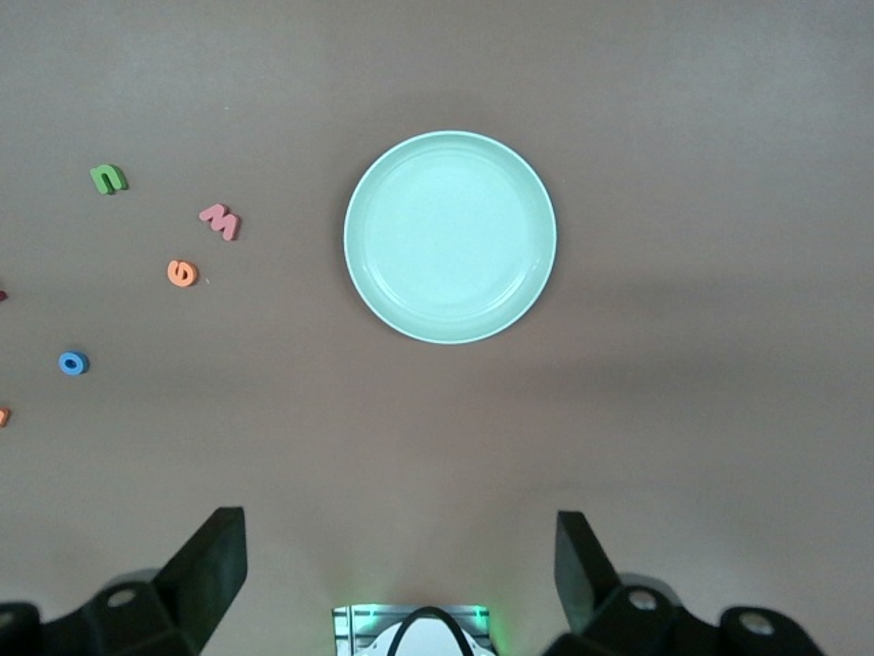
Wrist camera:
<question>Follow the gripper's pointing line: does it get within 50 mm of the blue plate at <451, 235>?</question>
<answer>no</answer>
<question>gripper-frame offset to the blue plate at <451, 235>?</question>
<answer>25 mm to the right, 110 mm up, 363 mm forward</answer>
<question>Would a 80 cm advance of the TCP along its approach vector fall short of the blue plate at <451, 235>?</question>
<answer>no</answer>
